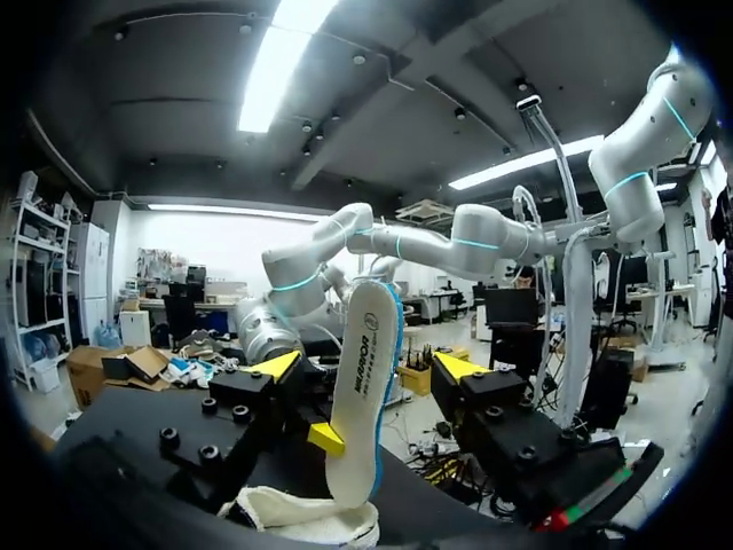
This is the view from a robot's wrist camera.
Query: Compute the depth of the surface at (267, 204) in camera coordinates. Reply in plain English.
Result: From where the picture was taken, the surface at (267, 204) is about 427 centimetres away.
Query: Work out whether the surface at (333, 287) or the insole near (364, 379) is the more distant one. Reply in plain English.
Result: Out of the surface at (333, 287) and the insole near (364, 379), the one further from the camera is the surface at (333, 287).
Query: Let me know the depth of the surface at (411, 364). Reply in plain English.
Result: The estimated depth of the surface at (411, 364) from the camera is 223 centimetres.
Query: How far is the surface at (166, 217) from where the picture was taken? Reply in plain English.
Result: Measured from the camera, the surface at (166, 217) is 350 centimetres away.
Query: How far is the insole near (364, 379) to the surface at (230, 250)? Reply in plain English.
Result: The estimated distance from the surface at (230, 250) to the insole near (364, 379) is 487 centimetres.
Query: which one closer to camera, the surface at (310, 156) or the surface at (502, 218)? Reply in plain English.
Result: Comparing the surface at (310, 156) with the surface at (502, 218), the nearer to the camera is the surface at (502, 218).
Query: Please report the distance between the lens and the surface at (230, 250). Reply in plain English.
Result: From the look of it, the surface at (230, 250) is 420 centimetres from the camera.
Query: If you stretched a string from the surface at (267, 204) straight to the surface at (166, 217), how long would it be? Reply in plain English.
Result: A straight line from the surface at (267, 204) to the surface at (166, 217) would be 223 centimetres long.
